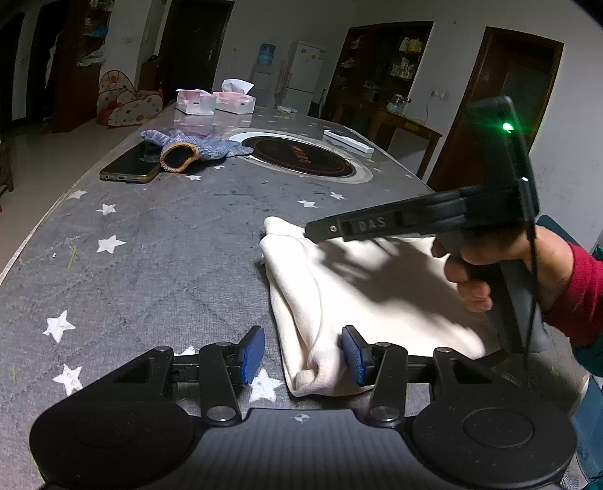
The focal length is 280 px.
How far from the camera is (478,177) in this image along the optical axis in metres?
2.076

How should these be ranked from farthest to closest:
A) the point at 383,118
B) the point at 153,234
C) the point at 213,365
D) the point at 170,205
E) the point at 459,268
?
1. the point at 383,118
2. the point at 170,205
3. the point at 153,234
4. the point at 459,268
5. the point at 213,365

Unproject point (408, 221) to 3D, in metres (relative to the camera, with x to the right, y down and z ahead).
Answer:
(0.061, -0.025, 0.153)

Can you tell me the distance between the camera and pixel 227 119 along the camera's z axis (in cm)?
65.6

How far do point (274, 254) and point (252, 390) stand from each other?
0.099m

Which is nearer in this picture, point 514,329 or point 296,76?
point 514,329

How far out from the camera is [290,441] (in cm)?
5.2

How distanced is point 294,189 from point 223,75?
476.7 cm

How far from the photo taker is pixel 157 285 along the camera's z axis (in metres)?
0.181

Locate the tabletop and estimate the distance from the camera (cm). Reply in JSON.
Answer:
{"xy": [170, 245], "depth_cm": 21.8}

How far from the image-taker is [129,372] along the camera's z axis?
0.071 meters

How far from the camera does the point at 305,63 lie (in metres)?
3.628

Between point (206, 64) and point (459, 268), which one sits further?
point (206, 64)

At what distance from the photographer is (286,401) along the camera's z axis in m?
0.143

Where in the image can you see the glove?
(196,145)

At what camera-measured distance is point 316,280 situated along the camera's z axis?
0.196 metres

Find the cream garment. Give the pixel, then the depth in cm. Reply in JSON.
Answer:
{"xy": [377, 287], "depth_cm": 20.7}

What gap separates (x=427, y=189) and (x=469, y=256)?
1.760 feet

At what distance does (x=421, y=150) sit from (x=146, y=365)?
2.987 metres

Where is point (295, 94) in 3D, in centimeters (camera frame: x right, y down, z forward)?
(-12.3, -276.4, 395.0)
